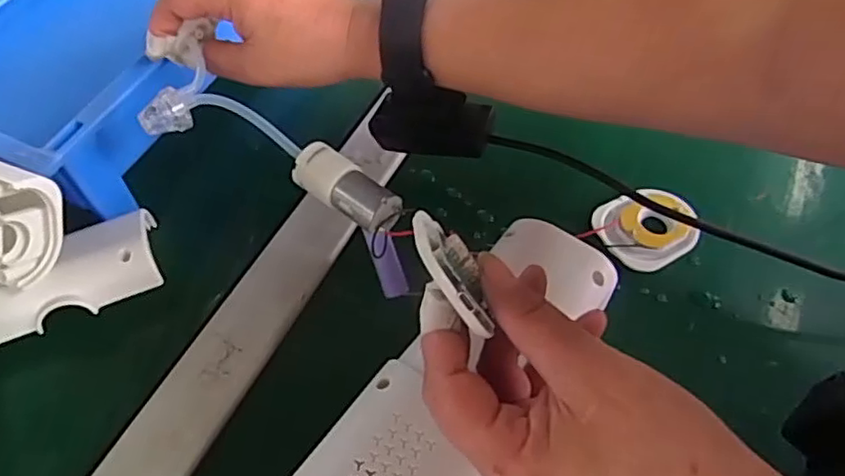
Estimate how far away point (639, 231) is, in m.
0.368
